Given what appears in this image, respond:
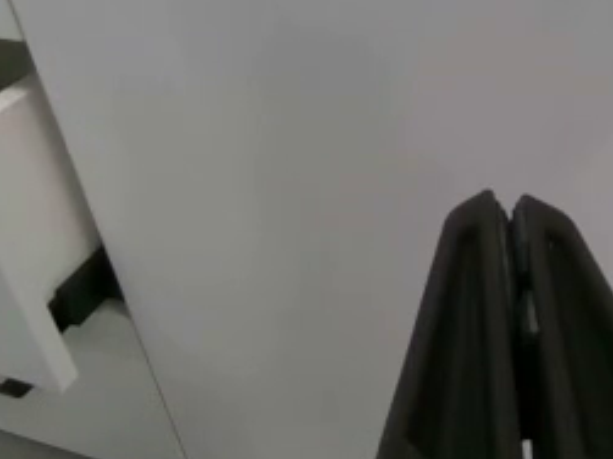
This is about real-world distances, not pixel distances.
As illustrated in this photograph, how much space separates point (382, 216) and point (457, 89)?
3.69 inches

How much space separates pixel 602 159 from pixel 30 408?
1.971 feet

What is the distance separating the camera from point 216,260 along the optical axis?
514 mm

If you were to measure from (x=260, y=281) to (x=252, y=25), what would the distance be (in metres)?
0.176

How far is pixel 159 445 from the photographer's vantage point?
27.95 inches

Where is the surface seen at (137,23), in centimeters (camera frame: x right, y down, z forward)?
(-8.0, -10.2, 42.1)

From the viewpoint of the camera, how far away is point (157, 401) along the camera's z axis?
2.172 ft

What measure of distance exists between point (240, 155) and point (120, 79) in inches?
2.91

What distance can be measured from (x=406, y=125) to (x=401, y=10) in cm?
5.9

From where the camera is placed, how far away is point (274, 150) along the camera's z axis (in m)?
0.434

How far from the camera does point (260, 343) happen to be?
1.811 ft

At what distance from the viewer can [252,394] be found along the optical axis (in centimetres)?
59.5

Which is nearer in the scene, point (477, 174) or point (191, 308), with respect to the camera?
point (477, 174)

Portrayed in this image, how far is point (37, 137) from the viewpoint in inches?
20.21

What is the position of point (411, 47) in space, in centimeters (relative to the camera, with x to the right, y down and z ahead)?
(4.8, -8.1, 35.7)

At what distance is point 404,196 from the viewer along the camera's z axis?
41.5cm

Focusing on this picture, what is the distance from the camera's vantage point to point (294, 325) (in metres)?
0.523

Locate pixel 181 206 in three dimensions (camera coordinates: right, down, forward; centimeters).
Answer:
(-7.0, -1.3, 49.6)

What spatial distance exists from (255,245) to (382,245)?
8.4 cm
